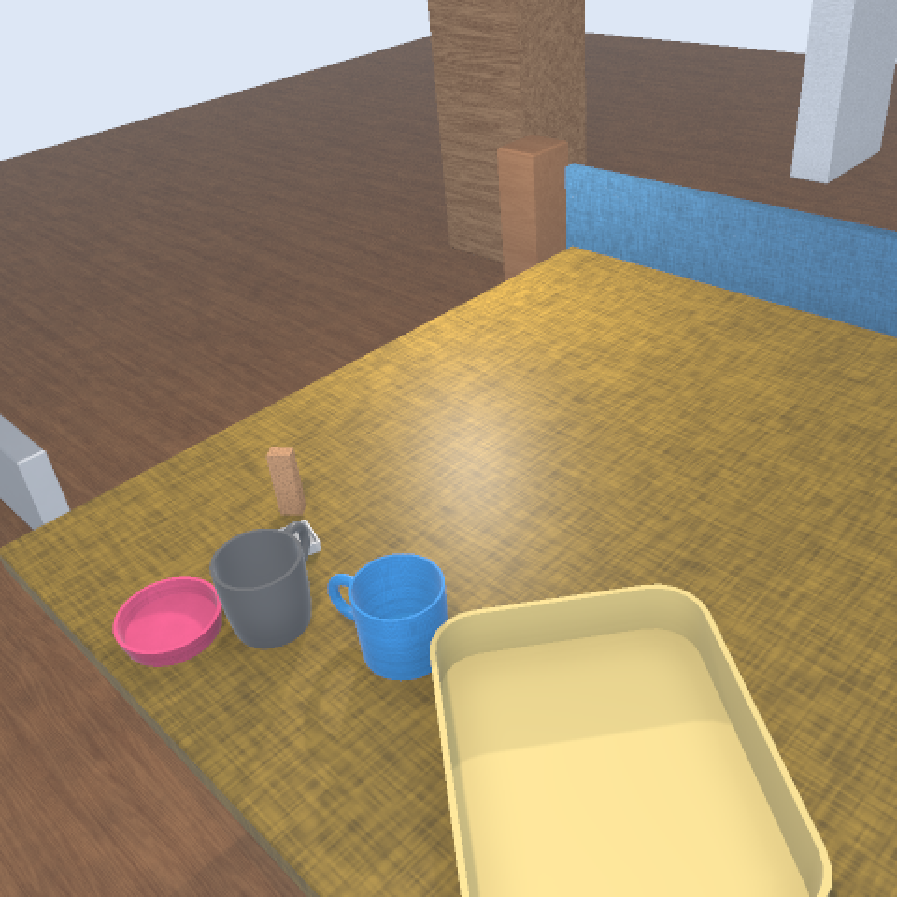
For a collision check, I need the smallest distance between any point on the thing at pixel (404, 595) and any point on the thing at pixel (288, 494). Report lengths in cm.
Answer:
Approx. 17 centimeters.
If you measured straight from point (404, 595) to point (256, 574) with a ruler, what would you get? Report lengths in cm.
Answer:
Approx. 14 centimeters.
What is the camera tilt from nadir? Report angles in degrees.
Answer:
Approx. 55 deg.
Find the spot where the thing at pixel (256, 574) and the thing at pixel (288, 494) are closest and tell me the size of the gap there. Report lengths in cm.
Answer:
Approx. 8 centimeters.
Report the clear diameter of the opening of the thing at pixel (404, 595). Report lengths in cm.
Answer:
Approx. 8 centimeters.
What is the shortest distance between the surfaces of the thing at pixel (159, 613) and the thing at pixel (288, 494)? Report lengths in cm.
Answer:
Approx. 13 centimeters.
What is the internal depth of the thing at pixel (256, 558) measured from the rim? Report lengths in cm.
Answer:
Approx. 7 centimeters.
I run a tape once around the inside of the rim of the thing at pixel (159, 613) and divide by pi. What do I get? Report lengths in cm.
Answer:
Approx. 9 centimeters.
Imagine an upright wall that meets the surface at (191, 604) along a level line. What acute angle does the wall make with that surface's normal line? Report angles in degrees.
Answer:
Approx. 1 deg.
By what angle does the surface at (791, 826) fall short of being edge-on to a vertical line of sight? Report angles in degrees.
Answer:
Approx. 1 deg.
